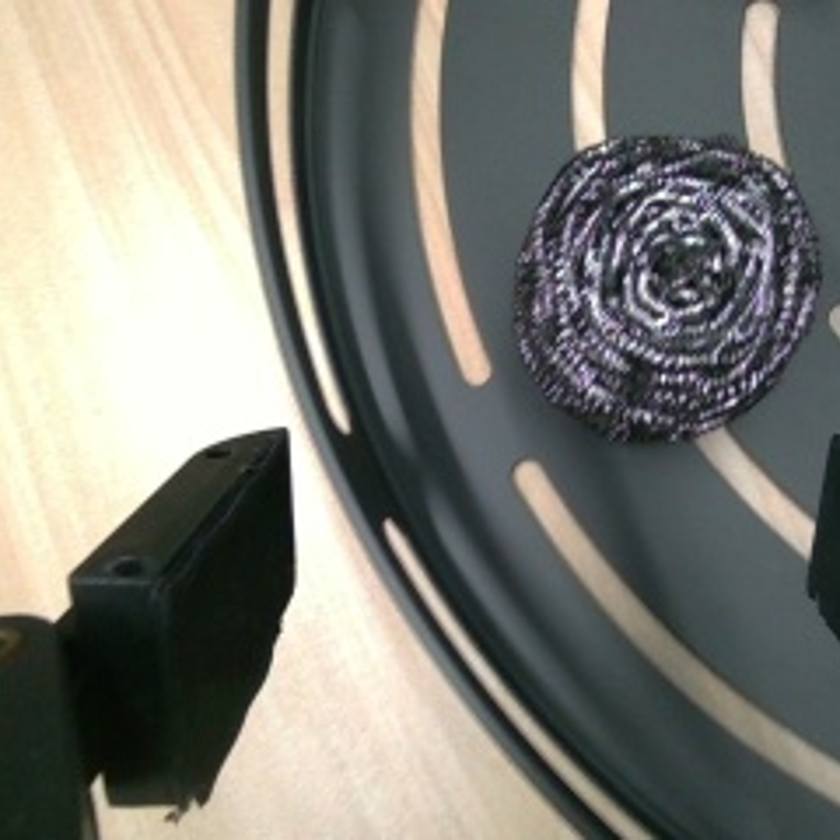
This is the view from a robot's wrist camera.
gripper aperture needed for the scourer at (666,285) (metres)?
0.056
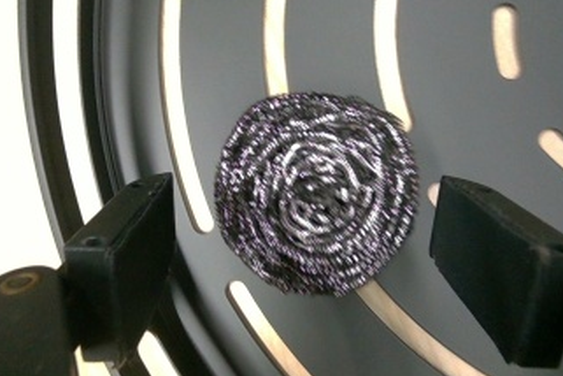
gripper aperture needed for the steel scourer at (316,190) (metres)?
0.057
